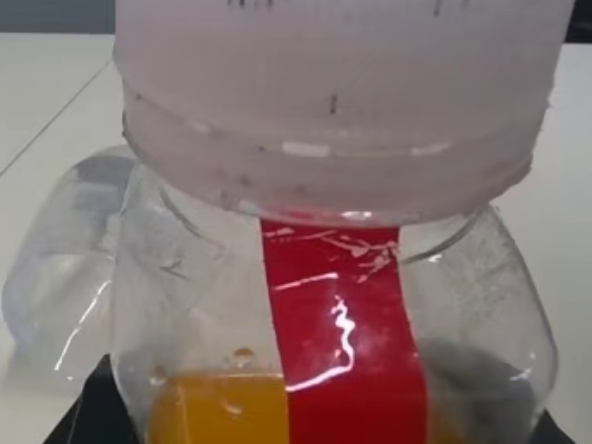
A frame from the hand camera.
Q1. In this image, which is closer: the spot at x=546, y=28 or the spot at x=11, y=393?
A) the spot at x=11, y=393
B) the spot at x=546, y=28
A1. B)

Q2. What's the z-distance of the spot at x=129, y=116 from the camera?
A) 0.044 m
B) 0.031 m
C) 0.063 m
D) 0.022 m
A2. C)

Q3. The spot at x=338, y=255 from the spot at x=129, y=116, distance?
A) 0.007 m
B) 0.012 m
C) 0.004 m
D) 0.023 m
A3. D)

